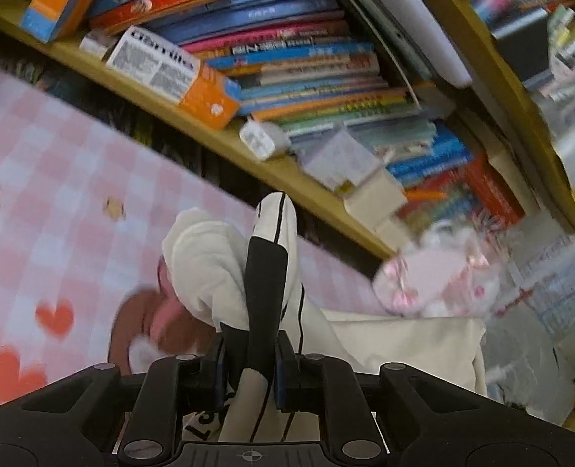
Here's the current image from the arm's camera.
Do you think pixel (514,371) or pixel (115,304) is closer to the camera?
Pixel (115,304)
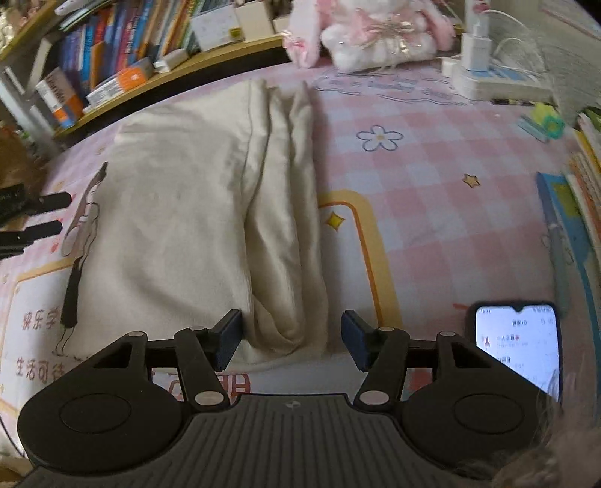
Do you think pixel (494,176) or the lit phone at (517,345) is closer to the camera?
The lit phone at (517,345)
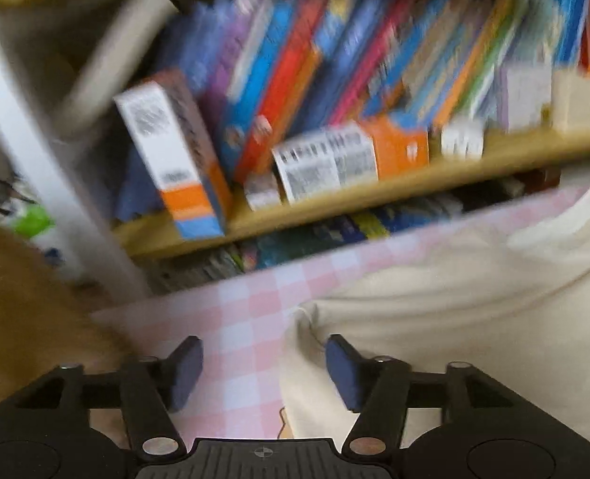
Do you think the cream shirt at (453,310) or the pink-and-white checked cloth at (245,310) is closer to the camera?
The cream shirt
